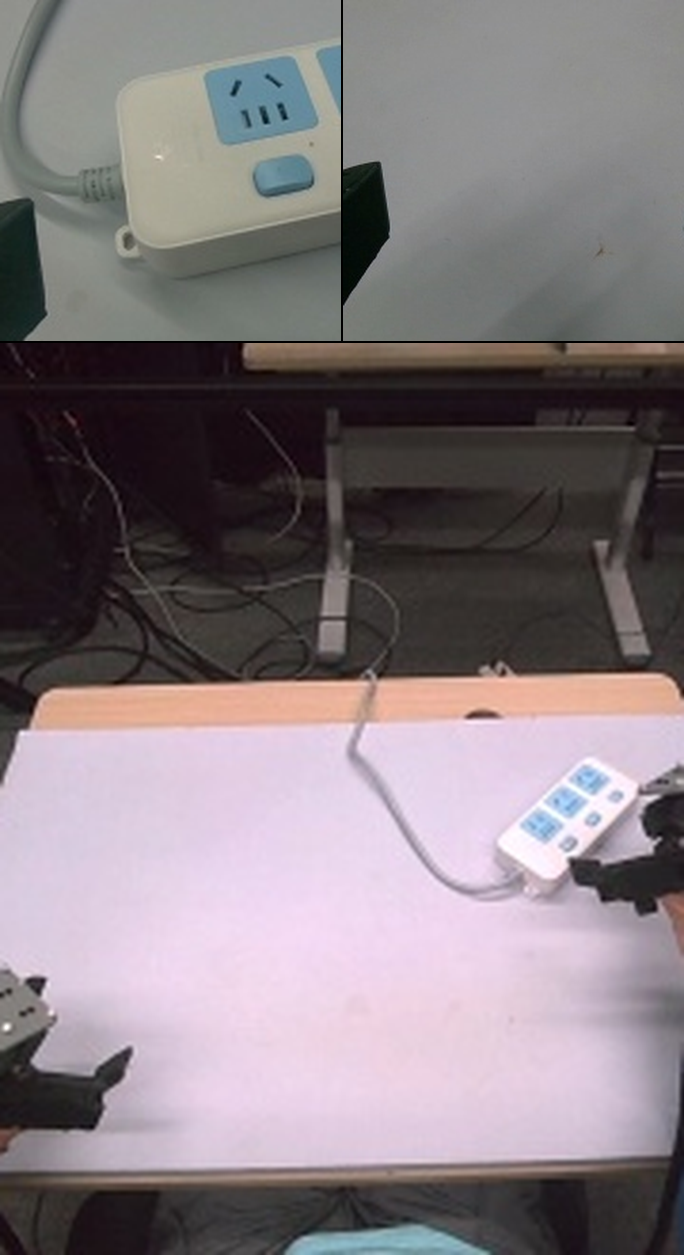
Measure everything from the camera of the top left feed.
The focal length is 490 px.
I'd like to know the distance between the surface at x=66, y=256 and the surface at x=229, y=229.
~6.8 cm
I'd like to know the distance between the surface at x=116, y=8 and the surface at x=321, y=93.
~13.1 cm
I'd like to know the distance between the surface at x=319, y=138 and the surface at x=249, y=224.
~3.8 cm
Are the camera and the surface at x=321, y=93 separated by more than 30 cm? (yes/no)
no
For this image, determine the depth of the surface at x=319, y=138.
15.7 cm from the camera.
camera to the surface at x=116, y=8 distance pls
The camera is 25.6 cm from the surface at x=116, y=8.
